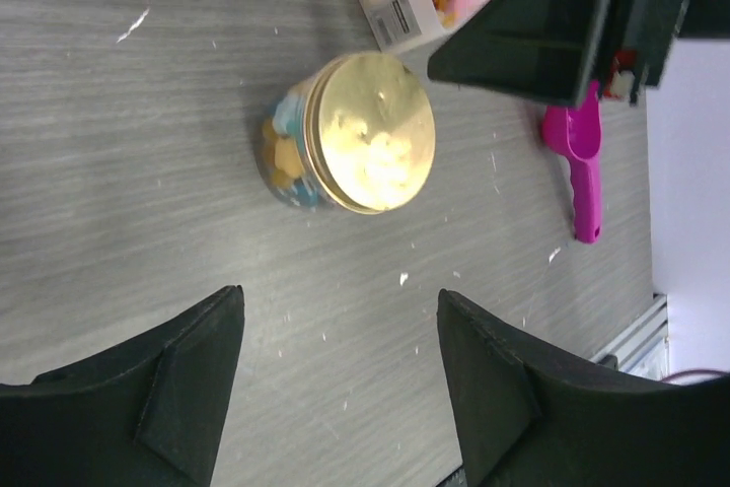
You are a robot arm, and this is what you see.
The distance from the fingertips to the magenta plastic scoop is 40 cm.
Distance from the claw tips to the jar is estimated at 11 cm.
